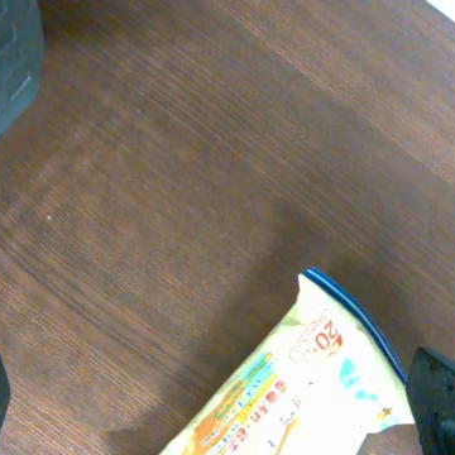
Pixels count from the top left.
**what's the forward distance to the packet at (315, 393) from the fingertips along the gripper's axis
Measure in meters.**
The packet at (315, 393): 0.12 meters.

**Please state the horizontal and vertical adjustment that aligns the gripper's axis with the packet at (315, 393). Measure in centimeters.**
The gripper should go 7 centimeters right and 14 centimeters down.

